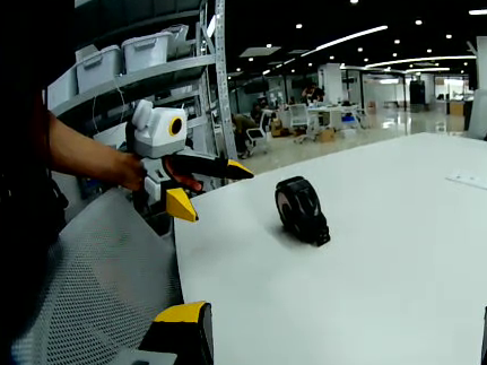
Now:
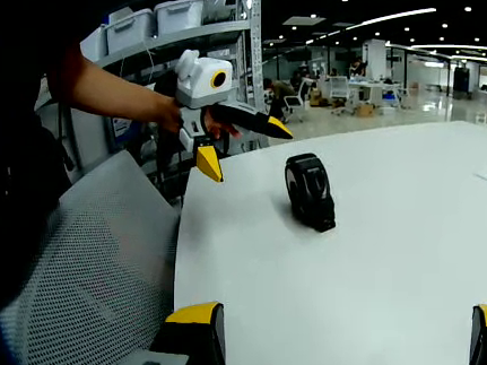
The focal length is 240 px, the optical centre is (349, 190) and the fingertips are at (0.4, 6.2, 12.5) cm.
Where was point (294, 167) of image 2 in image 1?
[286, 190]
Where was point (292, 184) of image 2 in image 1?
[284, 206]
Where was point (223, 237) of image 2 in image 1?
[221, 264]
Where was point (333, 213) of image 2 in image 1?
[327, 228]
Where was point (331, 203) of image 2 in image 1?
[323, 219]
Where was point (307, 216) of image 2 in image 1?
[303, 233]
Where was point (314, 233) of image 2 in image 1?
[311, 249]
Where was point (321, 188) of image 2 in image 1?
[313, 205]
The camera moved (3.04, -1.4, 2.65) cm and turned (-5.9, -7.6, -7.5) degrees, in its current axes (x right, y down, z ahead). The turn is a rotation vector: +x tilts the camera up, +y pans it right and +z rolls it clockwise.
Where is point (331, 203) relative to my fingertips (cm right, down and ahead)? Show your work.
Match in image 1: (323, 219)
Lens distortion: small
Without the rotation = (323, 219) rotated by (5.9, 7.6, 7.5) degrees = (353, 193)
Parallax in x = 353 - 331 = 22 px
Pixels from centre = 353 - 349 = 4 px
Depth = (focal length × move right - pixels from centre × move ahead) / parallax = (240 × 3.04 - 4 × 2.65) / 22 = (729.6 - 10.6) / 22 = 719 / 22 = 32.7 cm
Right of the camera = (x - centre x) × depth / focal length = (331 - 349) × 32.7 / 240 = -2.5 cm
Down from the camera = (y - centre y) × depth / focal length = (203 - 190) × 32.7 / 240 = 1.8 cm
From the fingertips = (right, down, depth) - fingertips = (-2.5, 1.8, 32.7) - (0.4, 6.2, 12.5) = (-2.9, -4.4, 20.2) cm
Would closing now pinch that exact spot? no
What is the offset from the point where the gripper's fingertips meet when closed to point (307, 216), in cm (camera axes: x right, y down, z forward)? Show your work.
Match in image 1: (303, 233)
Lens distortion: small
Without the rotation = (303, 233) rotated by (5.9, 7.6, 7.5) degrees = (332, 203)
Parallax in x = 332 - 307 = 25 px
Pixels from centre = 332 - 349 = -17 px
Depth = (focal length × move right - pixels from centre × move ahead) / parallax = (240 × 3.04 - (-17) × 2.65) / 25 = (729.6 - (-45.05)) / 25 = 774.65 / 25 = 31.0 cm
Right of the camera ≈ -5.5 cm
Down from the camera ≈ 3.5 cm
From the fingertips = (right, down, depth) - fingertips = (-5.5, 3.5, 31.0) - (0.4, 6.2, 12.5) = (-5.9, -2.7, 18.5) cm
Would closing now pinch that exact spot? no
